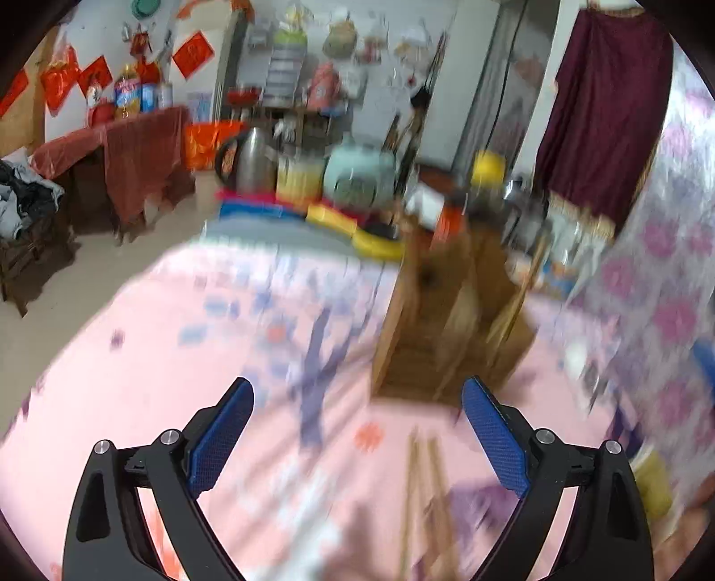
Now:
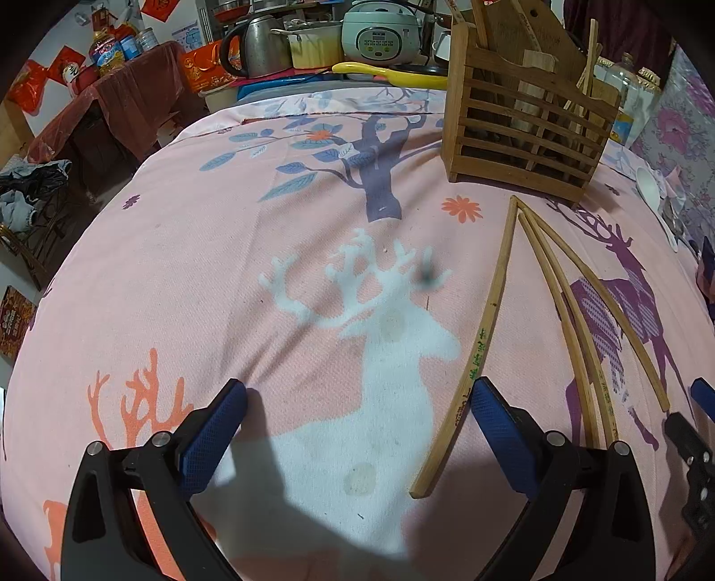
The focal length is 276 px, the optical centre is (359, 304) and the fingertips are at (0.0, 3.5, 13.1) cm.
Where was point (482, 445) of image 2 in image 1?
out of view
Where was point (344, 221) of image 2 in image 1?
[283, 445]
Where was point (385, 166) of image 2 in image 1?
[321, 388]
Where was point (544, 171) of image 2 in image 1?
[453, 392]
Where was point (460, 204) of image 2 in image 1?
[369, 432]
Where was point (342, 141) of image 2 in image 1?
[293, 351]
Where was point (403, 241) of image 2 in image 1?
[321, 467]
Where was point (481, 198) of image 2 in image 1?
[389, 424]
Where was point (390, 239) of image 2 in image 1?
[312, 466]
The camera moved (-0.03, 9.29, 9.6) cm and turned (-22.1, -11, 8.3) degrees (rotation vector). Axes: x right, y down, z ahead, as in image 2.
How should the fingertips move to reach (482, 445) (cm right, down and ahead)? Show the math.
Match in image 1: out of view, so can't triangulate
Depth by eye ≈ 9.6 cm
Right of the camera ≈ 5.2 cm
Down from the camera ≈ 6.0 cm
From the fingertips = (right, down, depth) − fingertips = (5.2, 6.0, 9.6) − (0.0, 3.5, 13.1) = (5.2, 2.5, -3.5) cm
Between the fingers? no
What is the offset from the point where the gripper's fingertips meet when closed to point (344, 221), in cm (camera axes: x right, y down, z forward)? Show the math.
Match in image 1: (283, 445)
Lens distortion: too large to triangulate
Depth by eye ≈ 16.7 cm
Right of the camera ≈ -0.9 cm
Down from the camera ≈ -5.2 cm
From the fingertips = (right, down, depth) − fingertips = (-0.9, -5.2, 16.7) − (0.0, 3.5, 13.1) = (-0.9, -8.7, 3.6) cm
Between the fingers? no
